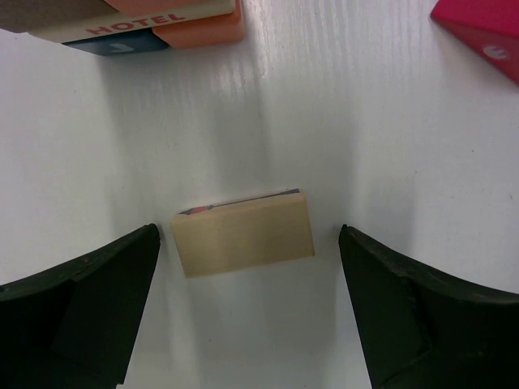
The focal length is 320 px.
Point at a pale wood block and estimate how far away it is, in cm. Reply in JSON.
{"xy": [238, 235], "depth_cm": 13.9}
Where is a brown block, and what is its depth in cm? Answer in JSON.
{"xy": [20, 15], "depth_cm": 7.8}
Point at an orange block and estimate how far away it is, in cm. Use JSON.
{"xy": [225, 28], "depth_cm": 11.2}
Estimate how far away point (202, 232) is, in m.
0.139
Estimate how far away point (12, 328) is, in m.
0.063
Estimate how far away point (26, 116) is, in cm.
13.8
